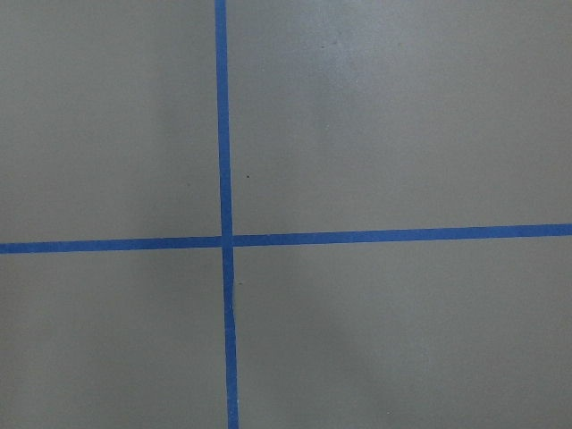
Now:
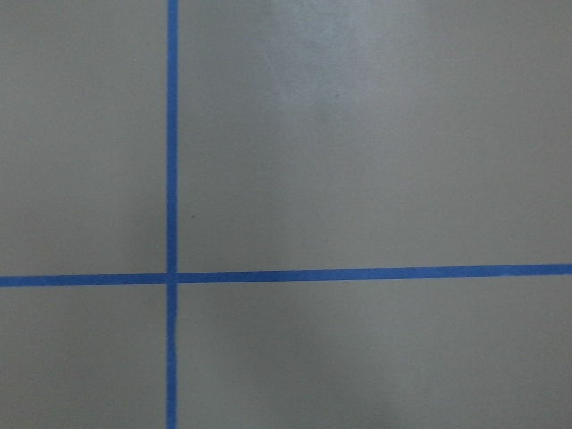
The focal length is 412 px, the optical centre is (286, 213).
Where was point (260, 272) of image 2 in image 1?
[320, 232]
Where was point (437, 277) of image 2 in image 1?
[509, 233]
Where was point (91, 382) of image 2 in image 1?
[147, 350]
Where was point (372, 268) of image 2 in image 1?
[439, 226]
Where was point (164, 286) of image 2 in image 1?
[221, 249]
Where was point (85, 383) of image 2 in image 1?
[141, 352]
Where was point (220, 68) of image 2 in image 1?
[272, 18]
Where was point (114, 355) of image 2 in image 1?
[170, 322]
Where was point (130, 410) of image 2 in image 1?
[189, 378]
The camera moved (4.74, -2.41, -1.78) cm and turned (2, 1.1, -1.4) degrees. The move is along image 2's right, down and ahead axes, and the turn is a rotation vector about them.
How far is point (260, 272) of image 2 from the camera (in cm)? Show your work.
Match in image 1: (320, 232)
Lens distortion: small
Corrected for the turn = (320, 232) rotated by (-2, -1.1, 1.4) degrees = (311, 247)
Shift in x = 311 - 260 = 51 px
Pixels from centre = 311 - 286 = 25 px
Depth = (focal length × move right - pixels from centre × move ahead) / shift = (412 × 4.74 - 25 × (-1.78)) / 51 = (1952.88 - (-44.5)) / 51 = 1997.38 / 51 = 39.2 cm
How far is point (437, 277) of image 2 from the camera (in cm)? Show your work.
Match in image 1: (509, 233)
Lens distortion: small
Corrected for the turn = (509, 233) rotated by (-2, -1.1, 1.4) degrees = (499, 252)
Shift in x = 499 - 437 = 62 px
Pixels from centre = 499 - 286 = 213 px
Depth = (focal length × move right - pixels from centre × move ahead) / shift = (412 × 4.74 - 213 × (-1.78)) / 62 = (1952.88 - (-379.14)) / 62 = 2332.02 / 62 = 37.6 cm
